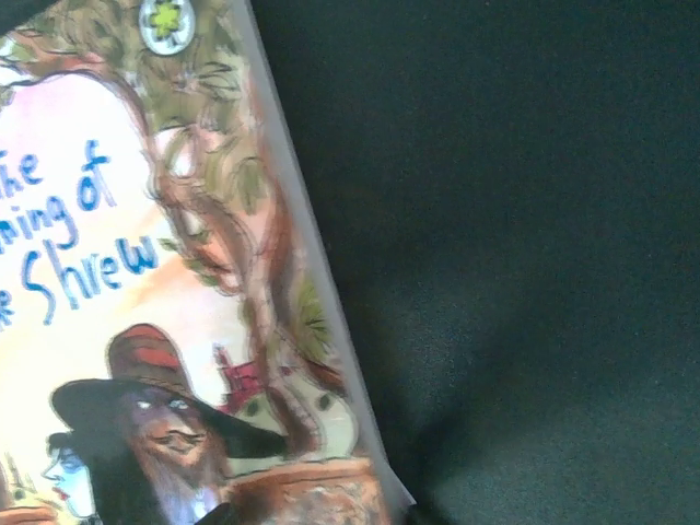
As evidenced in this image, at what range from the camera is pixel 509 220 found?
0.329 ft

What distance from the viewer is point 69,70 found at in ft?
0.31

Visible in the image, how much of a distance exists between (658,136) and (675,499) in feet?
0.24

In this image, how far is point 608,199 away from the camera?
0.10 meters

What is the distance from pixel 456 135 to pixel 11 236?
3.96 inches

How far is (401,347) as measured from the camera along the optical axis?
0.10 m

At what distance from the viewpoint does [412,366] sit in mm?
105

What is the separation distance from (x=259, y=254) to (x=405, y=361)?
40mm

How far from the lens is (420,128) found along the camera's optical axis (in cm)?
9.9

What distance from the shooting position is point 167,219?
0.09 m

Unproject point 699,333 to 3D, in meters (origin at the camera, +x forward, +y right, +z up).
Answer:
(0.098, 0.069, -0.014)

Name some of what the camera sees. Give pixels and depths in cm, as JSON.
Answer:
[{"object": "top book", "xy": [107, 284], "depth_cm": 9.8}]

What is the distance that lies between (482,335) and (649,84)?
57 millimetres

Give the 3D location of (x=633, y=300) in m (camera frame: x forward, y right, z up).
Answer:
(0.099, 0.057, -0.008)

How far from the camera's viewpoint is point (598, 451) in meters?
0.10
